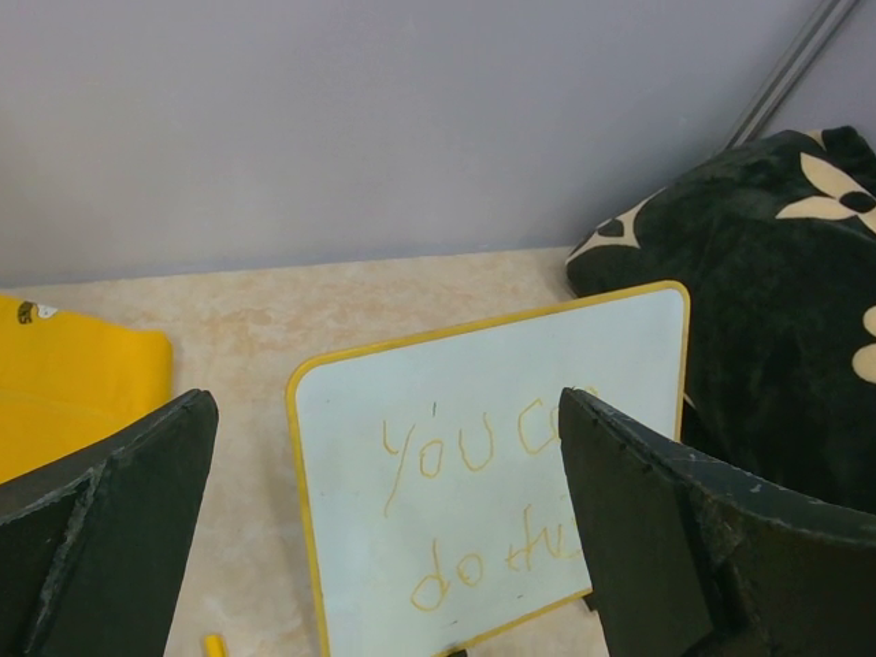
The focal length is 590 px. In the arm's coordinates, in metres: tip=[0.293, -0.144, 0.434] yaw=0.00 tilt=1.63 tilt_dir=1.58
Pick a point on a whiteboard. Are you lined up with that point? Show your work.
Whiteboard: pixel (509, 371)
Spot straight below the gripper: below the picture
Error right in the picture: about 0.131 m
Error up in the picture: about 0.191 m
Picture right, in the arm's axes = (cos(yaw), sin(yaw)) = (cos(0.00), sin(0.00)) = (1.000, 0.000)
Picture up, in the arm's axes = (-sin(yaw), cos(yaw)) = (0.000, 1.000)
Move = error right * picture right + error up * picture up = 0.131 * (1.000, 0.000) + 0.191 * (0.000, 1.000) = (0.131, 0.191) m
Target = tip + move = (0.293, -0.144) + (0.131, 0.191) = (0.424, 0.047) m
Distance to move = sqrt(0.131^2 + 0.191^2) = 0.232 m
Lined up (within 0.02 m)? 0.232 >= 0.02, so no
